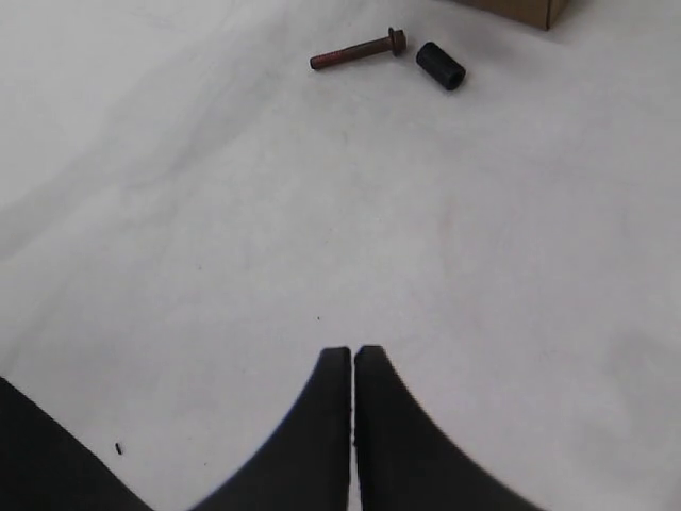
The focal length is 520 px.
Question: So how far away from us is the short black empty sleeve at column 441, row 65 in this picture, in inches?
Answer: about 14.2 in

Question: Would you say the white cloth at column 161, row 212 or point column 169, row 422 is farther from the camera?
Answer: the white cloth at column 161, row 212

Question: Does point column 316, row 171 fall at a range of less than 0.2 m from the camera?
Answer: no

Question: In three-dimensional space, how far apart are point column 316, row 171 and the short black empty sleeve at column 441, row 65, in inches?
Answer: about 4.5 in

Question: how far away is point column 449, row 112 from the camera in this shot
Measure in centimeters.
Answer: about 36.5 cm

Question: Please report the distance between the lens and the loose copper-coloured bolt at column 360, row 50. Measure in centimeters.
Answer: about 39.6 cm

